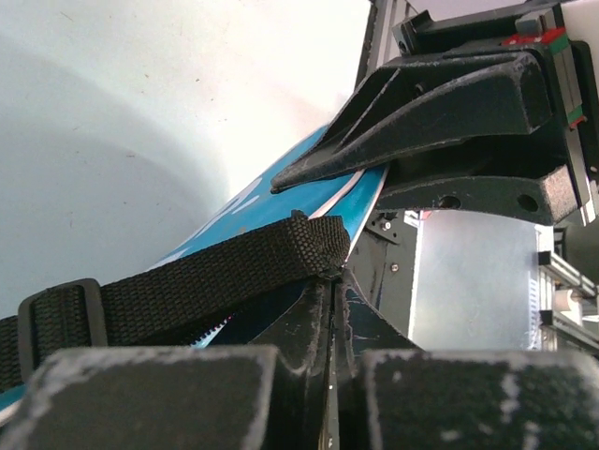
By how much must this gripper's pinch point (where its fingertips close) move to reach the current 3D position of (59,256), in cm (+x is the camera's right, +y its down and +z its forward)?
(-18.1, 0.4, 15.1)

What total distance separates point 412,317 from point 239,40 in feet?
1.254

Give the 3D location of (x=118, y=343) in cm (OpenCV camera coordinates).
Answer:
(-4.9, 3.2, 11.4)

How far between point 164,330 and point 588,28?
14.9 cm

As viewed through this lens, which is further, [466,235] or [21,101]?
[466,235]

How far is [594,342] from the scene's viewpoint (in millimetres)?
830

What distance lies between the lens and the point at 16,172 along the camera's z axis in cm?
29.4

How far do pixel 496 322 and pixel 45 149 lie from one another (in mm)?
641

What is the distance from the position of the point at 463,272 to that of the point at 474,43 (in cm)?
50.9

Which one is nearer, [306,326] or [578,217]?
[306,326]

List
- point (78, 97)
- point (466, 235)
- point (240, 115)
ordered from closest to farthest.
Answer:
point (78, 97) → point (240, 115) → point (466, 235)

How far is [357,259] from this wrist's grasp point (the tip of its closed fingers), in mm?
327

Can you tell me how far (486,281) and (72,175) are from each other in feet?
1.931

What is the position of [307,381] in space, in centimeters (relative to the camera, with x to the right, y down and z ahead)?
(0.1, 1.7, 4.4)

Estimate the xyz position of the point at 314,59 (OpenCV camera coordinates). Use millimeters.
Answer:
(19, -202, 491)

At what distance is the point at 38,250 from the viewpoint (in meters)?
0.293

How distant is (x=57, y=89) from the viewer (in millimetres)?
319

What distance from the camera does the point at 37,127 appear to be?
30.6 cm

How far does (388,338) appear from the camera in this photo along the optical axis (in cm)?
8.0

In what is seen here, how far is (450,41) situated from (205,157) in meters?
0.263

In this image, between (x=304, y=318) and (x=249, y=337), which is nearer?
(x=304, y=318)

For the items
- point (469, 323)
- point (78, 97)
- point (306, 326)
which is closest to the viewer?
point (306, 326)

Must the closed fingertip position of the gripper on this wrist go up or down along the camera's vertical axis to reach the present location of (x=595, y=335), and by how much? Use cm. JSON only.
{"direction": "down", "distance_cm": 23.2}

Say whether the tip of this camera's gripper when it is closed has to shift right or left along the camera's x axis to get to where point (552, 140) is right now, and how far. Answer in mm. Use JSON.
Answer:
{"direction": "right", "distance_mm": 71}

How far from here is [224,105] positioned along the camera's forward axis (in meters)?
0.403

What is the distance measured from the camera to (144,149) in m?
0.349

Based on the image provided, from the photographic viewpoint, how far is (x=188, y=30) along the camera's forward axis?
39.5 cm
